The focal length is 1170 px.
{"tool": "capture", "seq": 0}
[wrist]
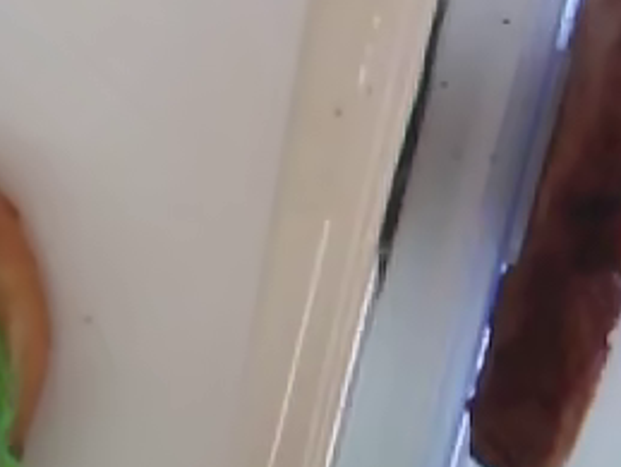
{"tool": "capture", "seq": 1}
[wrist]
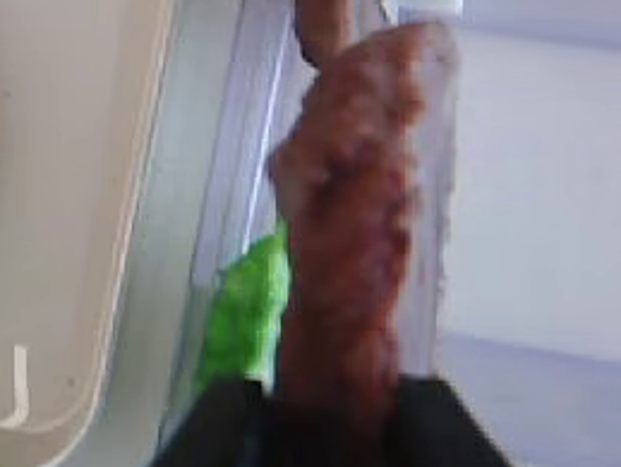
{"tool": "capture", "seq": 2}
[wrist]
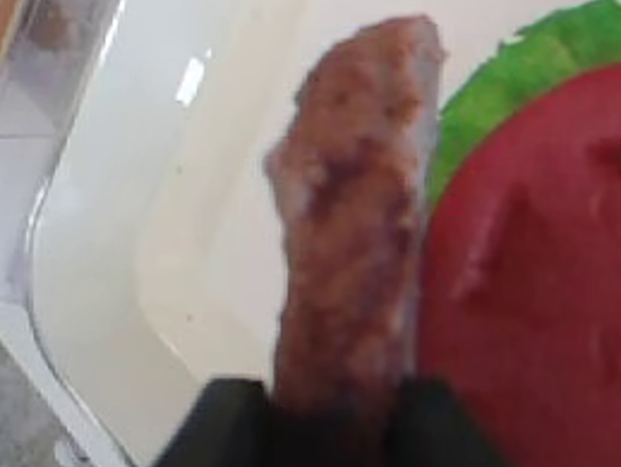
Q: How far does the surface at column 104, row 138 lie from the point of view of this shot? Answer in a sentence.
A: In camera coordinates, the surface at column 104, row 138 has a depth of 28.6 centimetres.
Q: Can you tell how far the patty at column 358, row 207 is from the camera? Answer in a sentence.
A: The patty at column 358, row 207 sits 10.8 centimetres from the camera.
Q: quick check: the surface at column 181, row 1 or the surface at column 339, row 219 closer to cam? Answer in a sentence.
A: From the camera's viewpoint, the closer of the surface at column 181, row 1 and the surface at column 339, row 219 is the surface at column 339, row 219.
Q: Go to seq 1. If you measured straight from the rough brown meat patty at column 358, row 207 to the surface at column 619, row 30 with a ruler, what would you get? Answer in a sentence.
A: In the real scene, the rough brown meat patty at column 358, row 207 and the surface at column 619, row 30 are separated by 25.2 centimetres, point to point.
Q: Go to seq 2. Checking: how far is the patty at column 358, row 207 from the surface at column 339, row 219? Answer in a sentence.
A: The Euclidean distance from the patty at column 358, row 207 to the surface at column 339, row 219 measures 0.2 centimetres.
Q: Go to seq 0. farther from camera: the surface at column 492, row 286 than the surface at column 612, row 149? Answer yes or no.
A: yes
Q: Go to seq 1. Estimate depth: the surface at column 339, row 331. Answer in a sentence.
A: The distance between the camera and the surface at column 339, row 331 comes out to 10.9 centimetres.
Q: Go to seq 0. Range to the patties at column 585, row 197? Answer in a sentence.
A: The distance from the camera to the patties at column 585, row 197 is 14.2 centimetres.
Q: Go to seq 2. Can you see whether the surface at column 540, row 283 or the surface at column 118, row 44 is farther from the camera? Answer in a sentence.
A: As for the surface at column 540, row 283 and the surface at column 118, row 44, the farther away is the surface at column 118, row 44.
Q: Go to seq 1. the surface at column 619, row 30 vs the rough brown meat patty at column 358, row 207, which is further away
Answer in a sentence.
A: Of the surface at column 619, row 30 and the rough brown meat patty at column 358, row 207, the one sitting further away is the surface at column 619, row 30.
